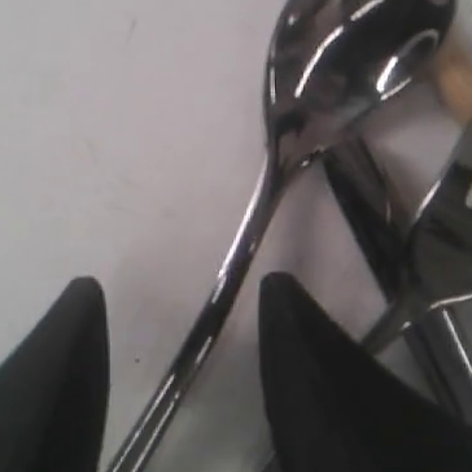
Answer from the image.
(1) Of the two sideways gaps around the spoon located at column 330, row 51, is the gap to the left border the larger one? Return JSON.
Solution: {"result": "yes"}
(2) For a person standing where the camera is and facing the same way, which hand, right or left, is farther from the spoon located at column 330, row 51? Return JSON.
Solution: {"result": "left"}
